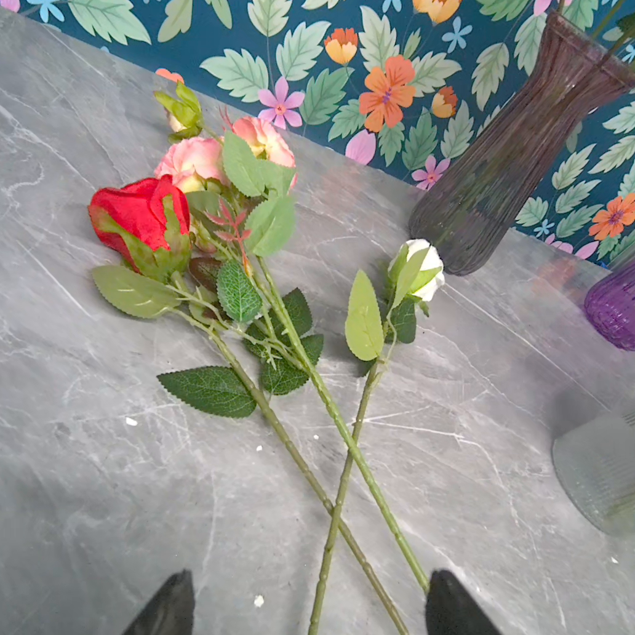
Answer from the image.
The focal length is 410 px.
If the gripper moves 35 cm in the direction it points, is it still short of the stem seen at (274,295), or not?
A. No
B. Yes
A
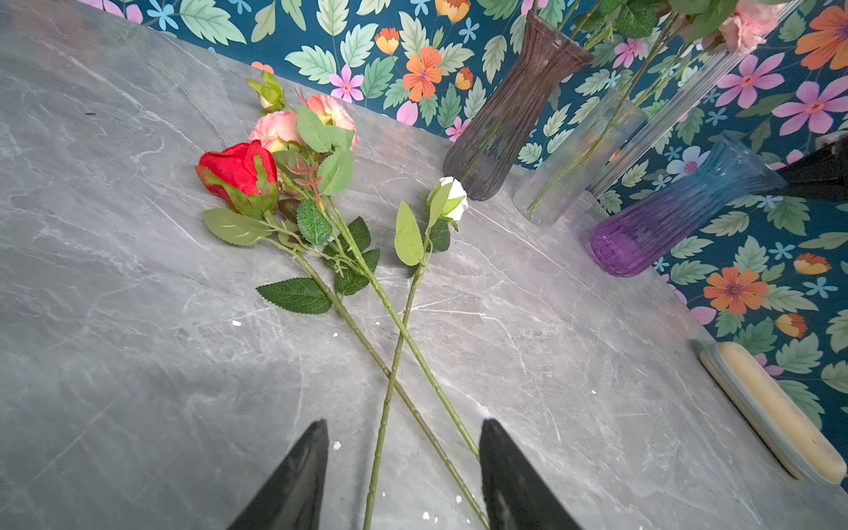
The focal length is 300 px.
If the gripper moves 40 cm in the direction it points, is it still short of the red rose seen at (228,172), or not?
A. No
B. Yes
A
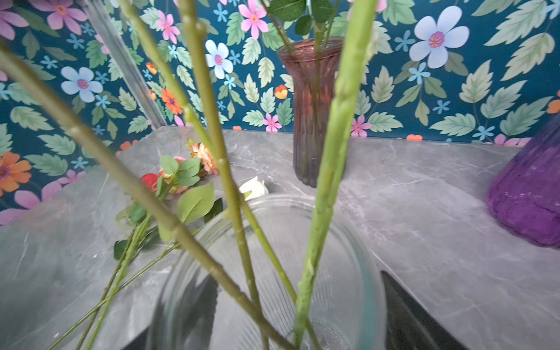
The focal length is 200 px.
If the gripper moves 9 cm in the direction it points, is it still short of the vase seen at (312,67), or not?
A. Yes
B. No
A
